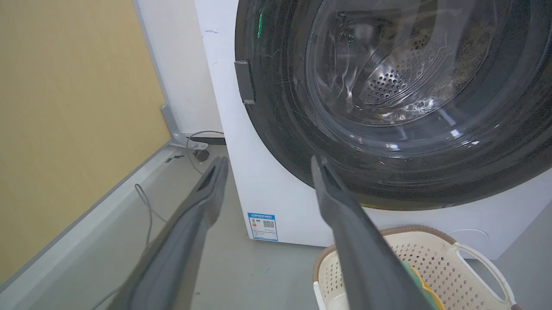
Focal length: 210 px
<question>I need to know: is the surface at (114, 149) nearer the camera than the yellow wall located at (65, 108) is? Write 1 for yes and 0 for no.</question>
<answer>0</answer>
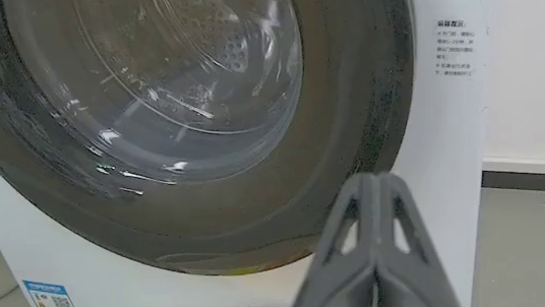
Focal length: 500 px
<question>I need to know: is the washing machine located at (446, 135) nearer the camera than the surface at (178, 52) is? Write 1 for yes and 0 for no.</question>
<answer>1</answer>
